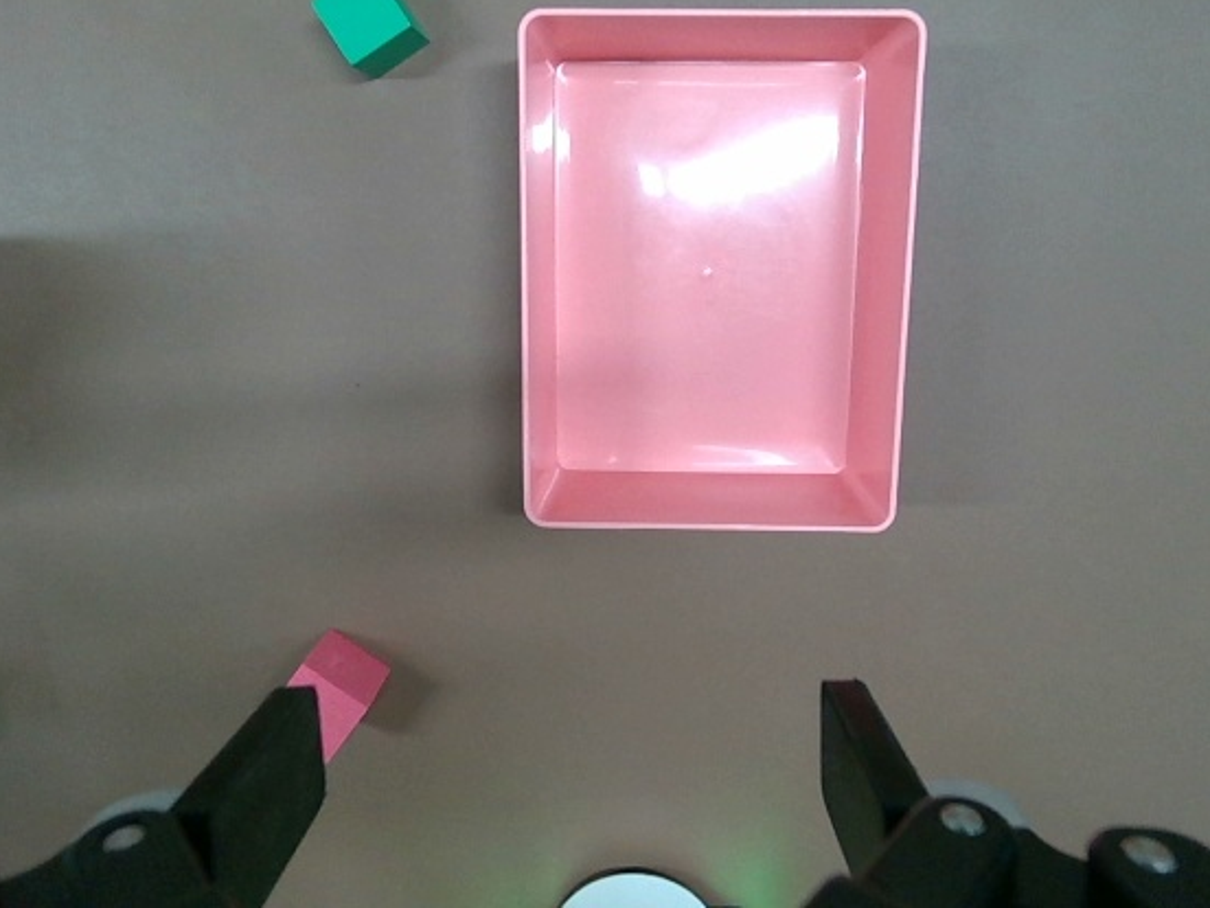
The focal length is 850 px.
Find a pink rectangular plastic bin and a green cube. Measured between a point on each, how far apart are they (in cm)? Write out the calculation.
Pink rectangular plastic bin: at (722, 161), depth ≈ 60.4 cm
Green cube: at (362, 9), depth ≈ 55.0 cm
Offset in the image plane ≈ 25.5 cm
Depth offset = 60.4 − 55.0 = 5.4 cm
Distance = √(offset in the image plane² + depth offset²) = √(25.5² + 5.4²) = 26.1 cm
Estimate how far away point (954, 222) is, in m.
0.607
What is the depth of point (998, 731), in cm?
68.3
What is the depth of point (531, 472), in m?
0.560
